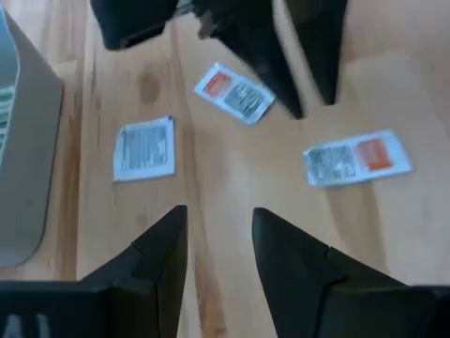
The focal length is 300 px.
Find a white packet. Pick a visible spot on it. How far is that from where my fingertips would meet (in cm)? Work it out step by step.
Where the fingertips would meet: pixel (225, 224), depth ≈ 11.0 cm
White packet: pixel (354, 160), depth ≈ 20.3 cm
Forward = object depth − fingertip depth = 20.3 − 11.0 = 9.3 cm
Right of the fingertips ≈ 9.6 cm
Down from the fingertips ≈ -2.7 cm
Total distance = √(forward² + right² + down²) = √(9.3² + 9.6² + (-2.7)²) = 13.6 cm
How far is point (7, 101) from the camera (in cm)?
28.3
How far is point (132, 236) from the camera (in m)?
0.220
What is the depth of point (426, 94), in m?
0.208
